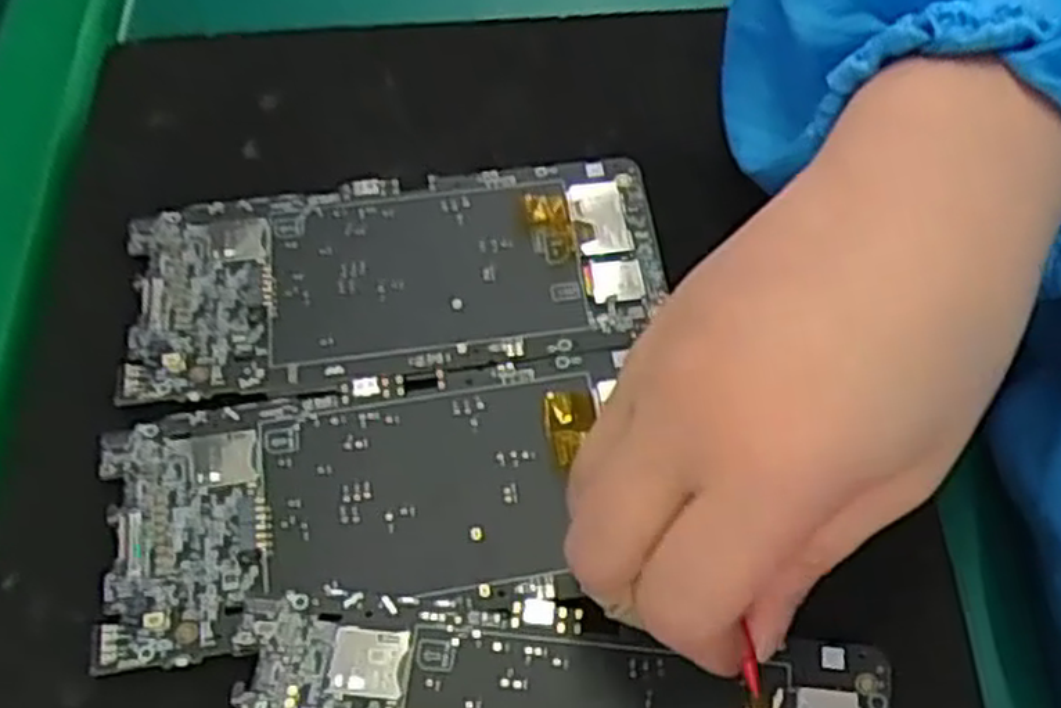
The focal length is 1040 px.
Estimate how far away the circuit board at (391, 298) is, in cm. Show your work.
Opposite edges: (130, 325), (659, 246)
True size ≈ 16.0 cm
Apparent size = √((659 - 130)² + (325 - 246)²) = 535 px
Depth = focal length · true size / apparent size = 1040 · 16.0 / 535 = 31.1 cm
